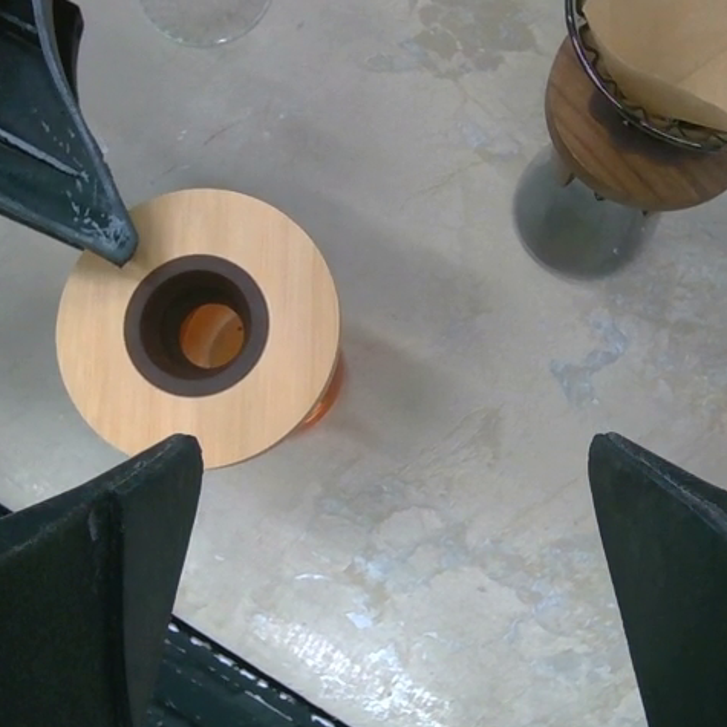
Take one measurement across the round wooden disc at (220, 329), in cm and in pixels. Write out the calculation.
Physical size ≈ 11.9 cm
Edges: (61, 302), (338, 349)
Size in pixels = √((338 - 61)² + (349 - 302)²) = 281 px
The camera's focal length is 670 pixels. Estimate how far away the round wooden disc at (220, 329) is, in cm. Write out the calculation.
Distance from the camera = focal length × physical size / size in pixels = 670 × 11.9 / 281 = 28.4 cm
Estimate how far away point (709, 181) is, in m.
0.282
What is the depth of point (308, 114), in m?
0.441
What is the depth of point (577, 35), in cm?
23.4
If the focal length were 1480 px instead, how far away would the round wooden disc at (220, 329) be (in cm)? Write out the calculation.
Distance from the camera = focal length × physical size / size in pixels = 1480 × 11.9 / 281 = 62.7 cm
